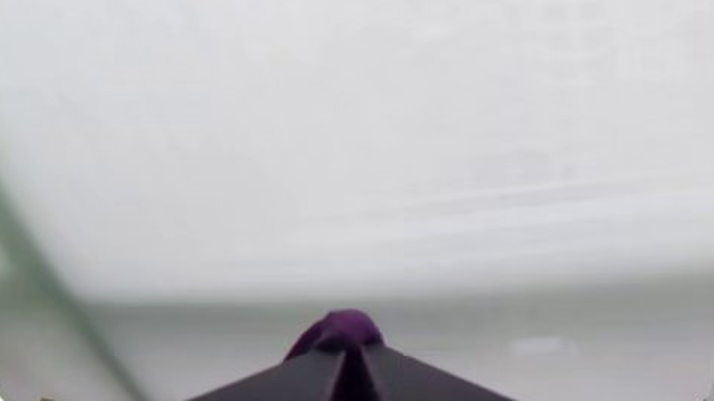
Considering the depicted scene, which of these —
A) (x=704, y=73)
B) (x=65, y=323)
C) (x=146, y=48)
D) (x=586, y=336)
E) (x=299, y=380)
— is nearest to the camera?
(x=299, y=380)

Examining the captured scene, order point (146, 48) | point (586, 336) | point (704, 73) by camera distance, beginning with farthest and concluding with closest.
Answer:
1. point (586, 336)
2. point (146, 48)
3. point (704, 73)

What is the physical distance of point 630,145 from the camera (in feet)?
1.239

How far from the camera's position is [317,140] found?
0.435m

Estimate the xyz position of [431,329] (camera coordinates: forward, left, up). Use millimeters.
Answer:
(536, -79, -137)

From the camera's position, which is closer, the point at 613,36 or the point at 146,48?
the point at 613,36

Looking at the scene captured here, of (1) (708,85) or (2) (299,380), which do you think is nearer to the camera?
(2) (299,380)

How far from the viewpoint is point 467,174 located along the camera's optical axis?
0.424 meters

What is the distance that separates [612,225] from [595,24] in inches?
7.23

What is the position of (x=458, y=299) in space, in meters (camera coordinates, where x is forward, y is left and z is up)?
(0.505, -0.102, -0.098)

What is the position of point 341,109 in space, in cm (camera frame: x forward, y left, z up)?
(41.3, 1.3, 7.3)

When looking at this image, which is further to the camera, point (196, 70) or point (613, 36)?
point (196, 70)

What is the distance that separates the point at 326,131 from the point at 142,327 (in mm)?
414

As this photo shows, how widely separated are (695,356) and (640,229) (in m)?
0.211

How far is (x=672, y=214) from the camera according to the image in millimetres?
403

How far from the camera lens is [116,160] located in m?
0.492

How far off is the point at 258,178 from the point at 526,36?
10.39 inches

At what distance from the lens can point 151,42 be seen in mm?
408

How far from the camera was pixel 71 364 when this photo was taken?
750mm

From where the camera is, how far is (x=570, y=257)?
450 mm

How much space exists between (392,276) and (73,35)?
15.30 inches

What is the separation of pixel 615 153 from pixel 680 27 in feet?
0.385

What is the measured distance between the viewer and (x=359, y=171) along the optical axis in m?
0.444
